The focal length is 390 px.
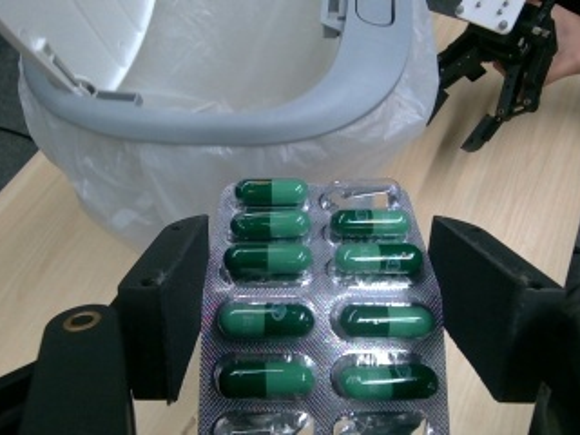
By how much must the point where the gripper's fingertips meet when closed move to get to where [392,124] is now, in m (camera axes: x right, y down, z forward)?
(0.043, -0.055, 0.085)

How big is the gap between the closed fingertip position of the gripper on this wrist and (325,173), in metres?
0.10

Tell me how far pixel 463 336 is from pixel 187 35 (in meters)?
0.29

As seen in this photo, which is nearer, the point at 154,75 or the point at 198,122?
the point at 198,122

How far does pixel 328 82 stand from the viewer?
188 millimetres

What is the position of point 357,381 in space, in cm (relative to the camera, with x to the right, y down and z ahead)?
(1.3, 3.1, 7.4)

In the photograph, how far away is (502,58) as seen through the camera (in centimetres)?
38.3

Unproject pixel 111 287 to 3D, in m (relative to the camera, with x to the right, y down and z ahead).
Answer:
(-0.184, 0.072, 0.403)

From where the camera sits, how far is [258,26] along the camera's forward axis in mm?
296

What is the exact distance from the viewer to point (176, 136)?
0.18m

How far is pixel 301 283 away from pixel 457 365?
0.34m

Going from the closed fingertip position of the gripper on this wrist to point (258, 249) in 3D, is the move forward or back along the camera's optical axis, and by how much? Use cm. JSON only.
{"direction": "back", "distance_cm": 3.0}

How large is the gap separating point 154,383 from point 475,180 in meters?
0.45

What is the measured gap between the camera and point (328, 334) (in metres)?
0.08

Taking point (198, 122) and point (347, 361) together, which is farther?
point (198, 122)

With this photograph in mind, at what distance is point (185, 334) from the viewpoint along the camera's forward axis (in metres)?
0.08

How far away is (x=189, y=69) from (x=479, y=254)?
28.5 cm

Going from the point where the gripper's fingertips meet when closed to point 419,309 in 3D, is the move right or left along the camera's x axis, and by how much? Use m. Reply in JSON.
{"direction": "right", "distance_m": 0.017}

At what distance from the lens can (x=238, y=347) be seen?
0.253 ft

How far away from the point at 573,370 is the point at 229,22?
30.4 centimetres

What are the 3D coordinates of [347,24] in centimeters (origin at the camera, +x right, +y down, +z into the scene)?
(2.9, -9.9, 20.1)

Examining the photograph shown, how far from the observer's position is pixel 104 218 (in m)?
0.24

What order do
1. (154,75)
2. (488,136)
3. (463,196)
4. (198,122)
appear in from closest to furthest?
1. (198,122)
2. (154,75)
3. (488,136)
4. (463,196)

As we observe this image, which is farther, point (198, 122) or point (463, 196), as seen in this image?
point (463, 196)

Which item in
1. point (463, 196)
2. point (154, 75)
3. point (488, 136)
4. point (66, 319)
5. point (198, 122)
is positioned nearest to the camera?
point (66, 319)

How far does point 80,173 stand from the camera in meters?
0.22

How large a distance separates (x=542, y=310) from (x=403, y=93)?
0.505 ft
